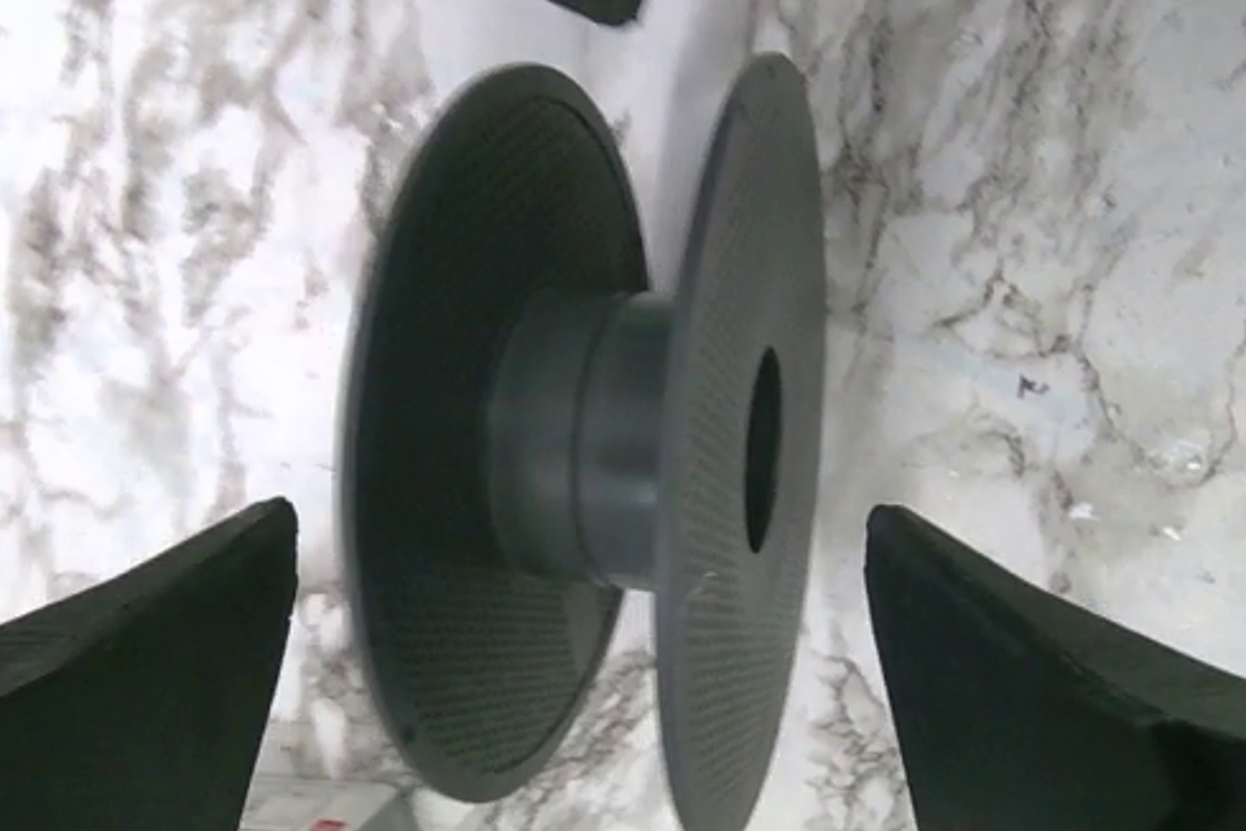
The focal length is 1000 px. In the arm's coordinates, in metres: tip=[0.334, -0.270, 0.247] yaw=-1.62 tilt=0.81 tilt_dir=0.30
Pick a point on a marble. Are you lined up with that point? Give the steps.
Marble: at (1122, 115)
Going straight down, the gripper lands at: (775, 409)
Gap right in the picture ≈ 0.094 m
Gap up in the picture ≈ 0.089 m
Picture right, in the arm's axes = (cos(yaw), sin(yaw)) = (cos(-1.62), sin(-1.62)) = (-0.049, -0.999)
Picture up, in the arm's axes = (-sin(yaw), cos(yaw)) = (0.999, -0.049)
Move = gap right · picture right + gap up · picture up = 0.094 · (-0.049, -0.999) + 0.089 · (0.999, -0.049) = (0.084, -0.098) m
Goal = tip + move = (0.334, -0.270) + (0.084, -0.098) = (0.418, -0.368) m
Distance to move = √(0.084² + (-0.098)²) = 0.129 m
Lined up (within 0.02 m)? 0.129 ≥ 0.02, so no
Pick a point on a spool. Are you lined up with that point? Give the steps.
Spool: at (569, 439)
Going straight down, the gripper lands at: (775, 409)
Gap right in the picture ≈ -0.038 m
Gap up in the picture ≈ -0.001 m
Picture right, in the arm's axes = (cos(yaw), sin(yaw)) = (cos(-1.62), sin(-1.62)) = (-0.049, -0.999)
Picture up, in the arm's axes = (-sin(yaw), cos(yaw)) = (0.999, -0.049)
Move = gap right · picture right + gap up · picture up = -0.038 · (-0.049, -0.999) + (-0.001) · (0.999, -0.049) = (0.001, 0.038) m
Goal = tip + move = (0.334, -0.270) + (0.001, 0.038) = (0.335, -0.232) m
Distance to move = √(0.001² + 0.038²) = 0.038 m
Lined up (within 0.02 m)? 0.038 ≥ 0.02, so no
